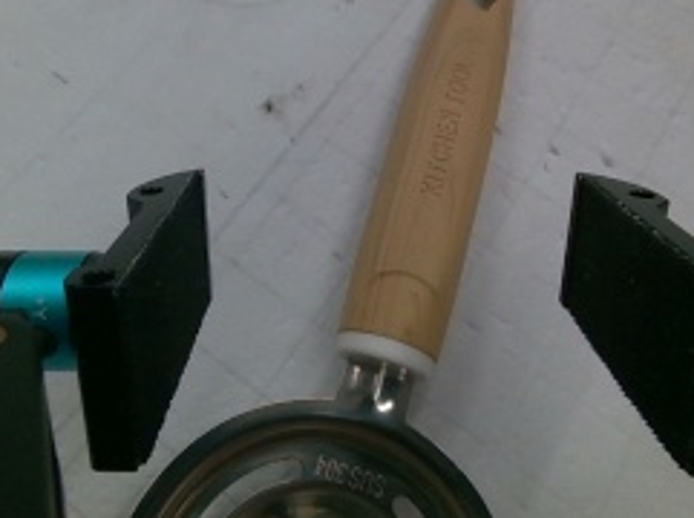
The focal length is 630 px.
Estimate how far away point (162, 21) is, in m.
0.17
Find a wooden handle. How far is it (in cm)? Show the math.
Pixel: (427, 191)
Edges: (392, 140), (485, 162)
Size in the image = sqrt((485 - 392)^2 + (162 - 140)^2) = 96 px
Real size ≈ 2.1 cm
Depth = focal length * real size / size in the image = 630 * 2.1 / 96 = 13.8 cm
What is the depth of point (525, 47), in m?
0.17
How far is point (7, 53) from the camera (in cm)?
16.8
